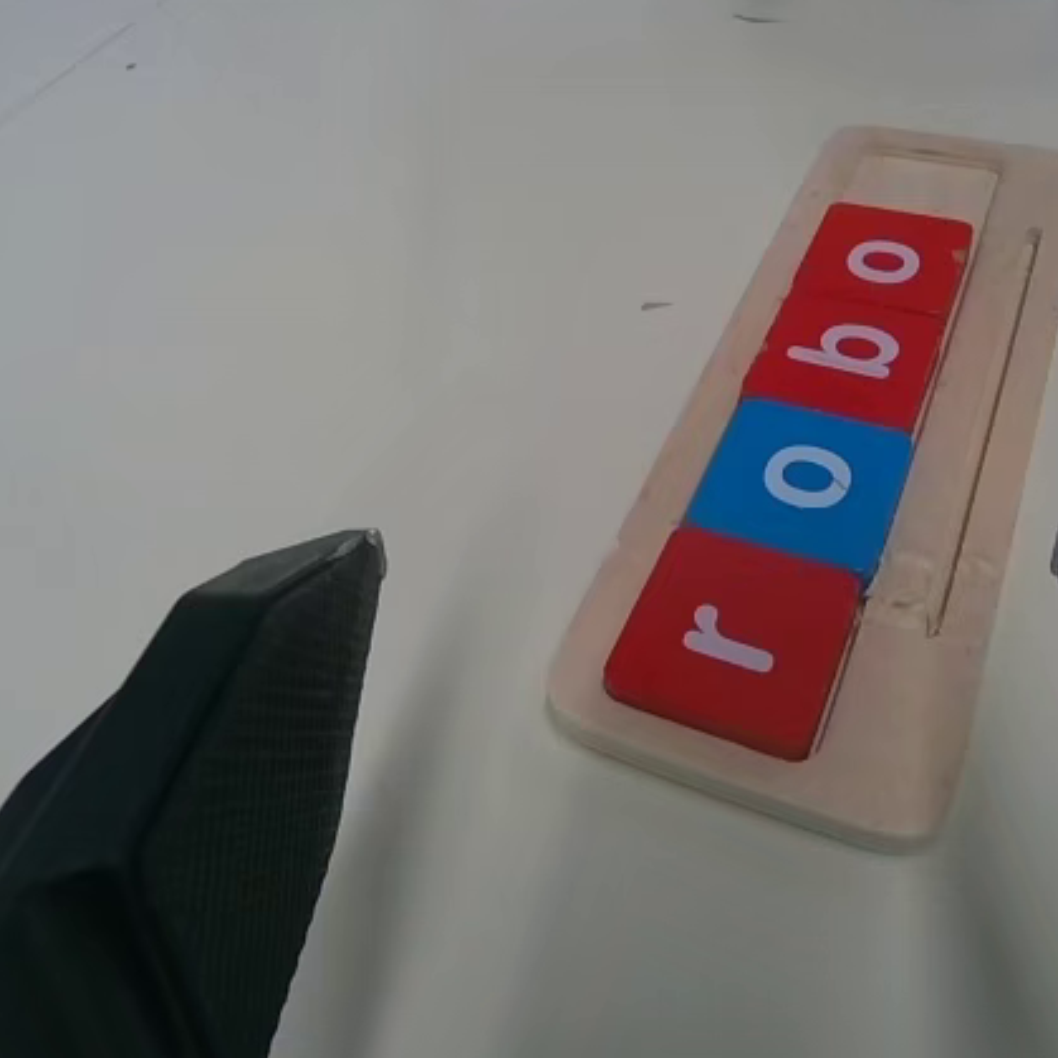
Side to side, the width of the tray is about 56 mm.
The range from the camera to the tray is 156 mm.
